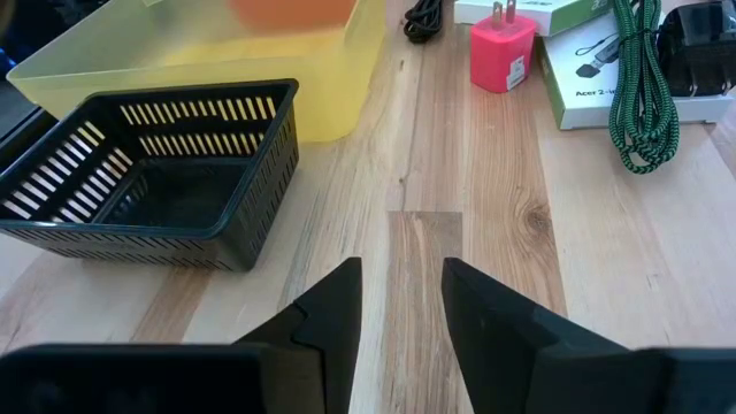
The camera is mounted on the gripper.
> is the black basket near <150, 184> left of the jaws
Yes
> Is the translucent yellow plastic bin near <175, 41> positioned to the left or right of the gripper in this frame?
Left
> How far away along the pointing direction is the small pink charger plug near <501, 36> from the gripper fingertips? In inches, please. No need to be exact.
Roughly 6in
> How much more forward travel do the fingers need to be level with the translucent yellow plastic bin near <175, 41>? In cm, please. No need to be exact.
Roughly 34cm
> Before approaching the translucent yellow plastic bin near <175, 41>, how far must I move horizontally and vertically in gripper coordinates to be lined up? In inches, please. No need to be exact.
Left 9in, up 4in
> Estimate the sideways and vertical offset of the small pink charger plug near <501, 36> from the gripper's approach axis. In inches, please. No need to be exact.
Right 3in, up 3in
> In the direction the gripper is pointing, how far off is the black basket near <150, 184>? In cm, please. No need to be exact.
Roughly 15cm
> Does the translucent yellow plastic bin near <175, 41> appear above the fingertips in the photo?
Yes
